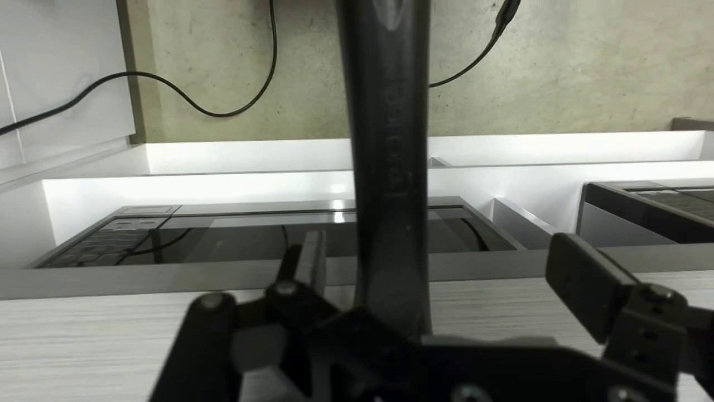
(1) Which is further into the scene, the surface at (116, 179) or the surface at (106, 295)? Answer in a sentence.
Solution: The surface at (116, 179) is the farther one.
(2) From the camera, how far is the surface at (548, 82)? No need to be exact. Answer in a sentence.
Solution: The surface at (548, 82) sits about 111 centimetres away.
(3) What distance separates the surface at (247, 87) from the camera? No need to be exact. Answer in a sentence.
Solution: That's 107 centimetres.
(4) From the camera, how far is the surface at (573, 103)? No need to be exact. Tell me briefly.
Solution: 113 centimetres from the camera.
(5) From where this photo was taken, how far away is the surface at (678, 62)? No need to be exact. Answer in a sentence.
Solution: I'd say 111 centimetres.
